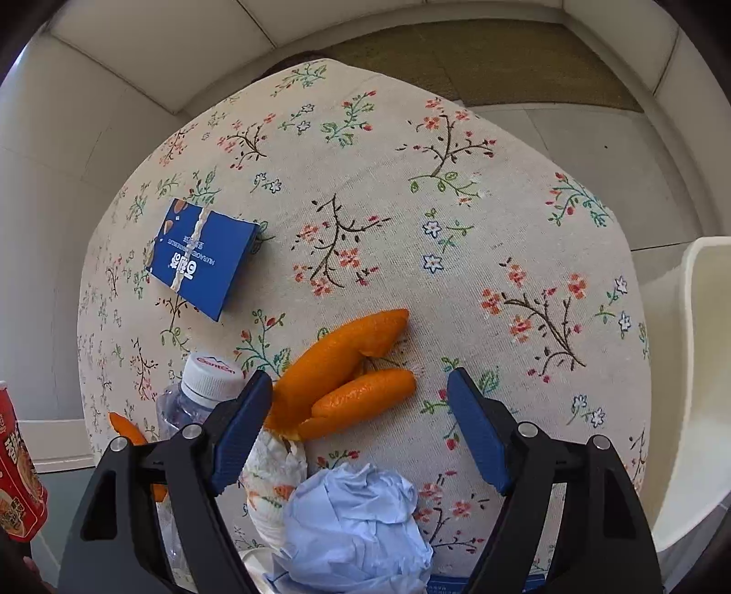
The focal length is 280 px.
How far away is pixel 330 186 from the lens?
151 millimetres

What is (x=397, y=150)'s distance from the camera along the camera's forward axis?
0.476 feet

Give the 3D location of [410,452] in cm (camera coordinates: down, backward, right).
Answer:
(7.1, -11.8, 2.4)

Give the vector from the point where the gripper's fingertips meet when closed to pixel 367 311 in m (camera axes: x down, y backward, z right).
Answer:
(-0.032, -0.005, 0.003)

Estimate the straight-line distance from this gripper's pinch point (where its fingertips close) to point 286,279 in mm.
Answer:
67

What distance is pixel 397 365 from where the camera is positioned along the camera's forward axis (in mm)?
126

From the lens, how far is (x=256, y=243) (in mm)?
159

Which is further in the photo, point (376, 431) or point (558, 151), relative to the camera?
point (558, 151)

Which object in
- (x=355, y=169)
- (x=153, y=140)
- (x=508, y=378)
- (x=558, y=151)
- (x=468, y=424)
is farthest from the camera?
(x=153, y=140)

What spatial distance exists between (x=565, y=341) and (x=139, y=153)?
3.005 ft

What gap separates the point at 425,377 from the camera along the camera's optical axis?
0.122 meters

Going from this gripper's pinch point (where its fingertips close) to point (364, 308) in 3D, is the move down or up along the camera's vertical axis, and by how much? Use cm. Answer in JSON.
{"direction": "up", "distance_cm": 3.4}

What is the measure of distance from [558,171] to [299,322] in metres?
0.170

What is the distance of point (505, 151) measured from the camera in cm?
13.0

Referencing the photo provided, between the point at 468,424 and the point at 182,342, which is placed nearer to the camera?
the point at 468,424

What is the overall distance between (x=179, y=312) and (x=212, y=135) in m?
0.152

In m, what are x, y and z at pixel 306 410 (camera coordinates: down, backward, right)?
(0.048, -0.117, -0.024)

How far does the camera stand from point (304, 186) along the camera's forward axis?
155 millimetres

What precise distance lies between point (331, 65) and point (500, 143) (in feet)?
0.491

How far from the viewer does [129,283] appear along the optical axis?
0.650 ft

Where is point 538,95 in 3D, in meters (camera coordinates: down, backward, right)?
(-0.410, -0.356, 0.354)

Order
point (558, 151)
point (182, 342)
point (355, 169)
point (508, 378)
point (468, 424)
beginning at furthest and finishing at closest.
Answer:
point (558, 151) → point (182, 342) → point (355, 169) → point (508, 378) → point (468, 424)

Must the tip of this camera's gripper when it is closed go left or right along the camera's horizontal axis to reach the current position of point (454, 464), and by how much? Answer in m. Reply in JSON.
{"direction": "right", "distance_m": 0.043}

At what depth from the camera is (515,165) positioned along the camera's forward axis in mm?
126

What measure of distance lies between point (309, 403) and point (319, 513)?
1.96 inches

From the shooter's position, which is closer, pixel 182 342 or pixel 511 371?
pixel 511 371

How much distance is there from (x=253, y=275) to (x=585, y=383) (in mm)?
186
